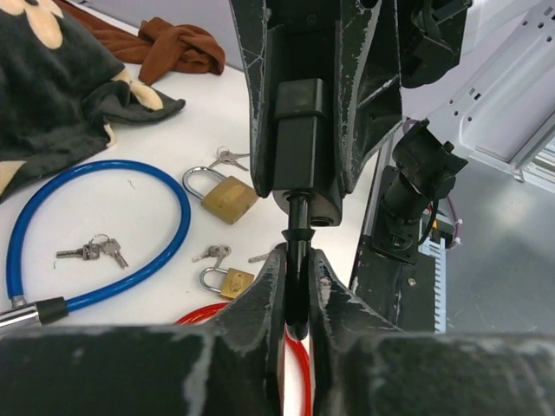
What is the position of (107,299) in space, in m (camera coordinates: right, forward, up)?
(-0.169, 0.387, -0.092)

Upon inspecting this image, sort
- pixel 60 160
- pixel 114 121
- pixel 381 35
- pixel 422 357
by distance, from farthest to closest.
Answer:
1. pixel 114 121
2. pixel 60 160
3. pixel 381 35
4. pixel 422 357

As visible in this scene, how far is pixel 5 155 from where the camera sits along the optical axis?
1.467 feet

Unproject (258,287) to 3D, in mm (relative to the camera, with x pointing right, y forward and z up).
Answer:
(-5, 103, -22)

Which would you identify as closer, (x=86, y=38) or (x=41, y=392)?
(x=41, y=392)

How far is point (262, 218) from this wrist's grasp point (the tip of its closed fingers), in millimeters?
357

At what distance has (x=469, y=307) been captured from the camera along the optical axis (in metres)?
0.485

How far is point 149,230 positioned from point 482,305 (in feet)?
1.463

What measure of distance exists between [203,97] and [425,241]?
437 millimetres

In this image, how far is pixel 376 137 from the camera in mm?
179

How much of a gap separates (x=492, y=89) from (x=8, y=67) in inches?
21.00

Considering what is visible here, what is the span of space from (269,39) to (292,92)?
34 mm

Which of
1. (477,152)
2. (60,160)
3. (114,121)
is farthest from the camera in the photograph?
(477,152)

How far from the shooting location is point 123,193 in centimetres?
47.9

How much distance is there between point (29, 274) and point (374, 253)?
1.309ft

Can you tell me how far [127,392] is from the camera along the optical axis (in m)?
0.033

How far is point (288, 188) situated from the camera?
0.454 ft

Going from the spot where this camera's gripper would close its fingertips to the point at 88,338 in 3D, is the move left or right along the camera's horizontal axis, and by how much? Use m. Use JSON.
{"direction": "left", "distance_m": 0.026}

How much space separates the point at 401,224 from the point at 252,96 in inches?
17.31

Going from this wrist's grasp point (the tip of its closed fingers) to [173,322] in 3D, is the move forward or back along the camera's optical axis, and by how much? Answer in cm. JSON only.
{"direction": "forward", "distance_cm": 23.8}

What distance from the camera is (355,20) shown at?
149mm

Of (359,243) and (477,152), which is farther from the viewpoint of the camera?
(477,152)

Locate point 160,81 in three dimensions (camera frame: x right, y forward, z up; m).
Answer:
(-0.198, 0.654, 0.215)

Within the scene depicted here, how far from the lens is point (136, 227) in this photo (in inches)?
17.77

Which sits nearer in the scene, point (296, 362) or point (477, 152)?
point (296, 362)

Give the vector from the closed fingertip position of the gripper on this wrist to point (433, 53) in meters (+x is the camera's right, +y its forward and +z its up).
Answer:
(0.110, 0.129, 0.137)

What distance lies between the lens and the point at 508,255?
57.3 centimetres
